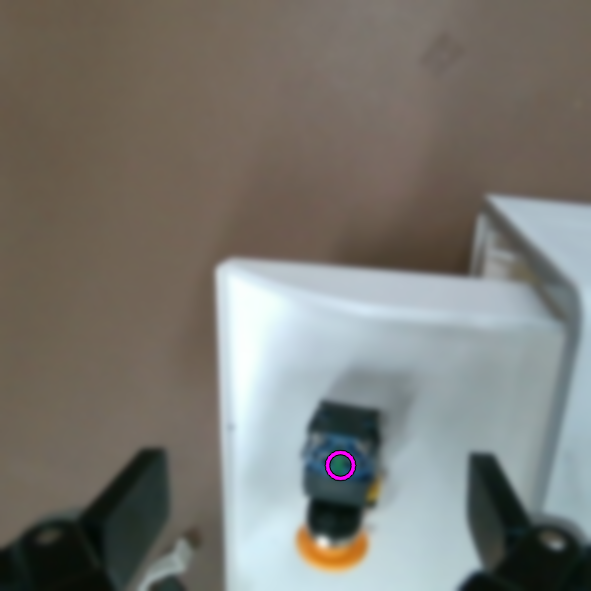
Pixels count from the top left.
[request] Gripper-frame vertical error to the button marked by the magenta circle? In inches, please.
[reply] 1.7 down
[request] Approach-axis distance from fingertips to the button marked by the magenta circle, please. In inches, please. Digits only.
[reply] 3.3
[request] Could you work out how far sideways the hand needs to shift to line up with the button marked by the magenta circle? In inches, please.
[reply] 0.2 right
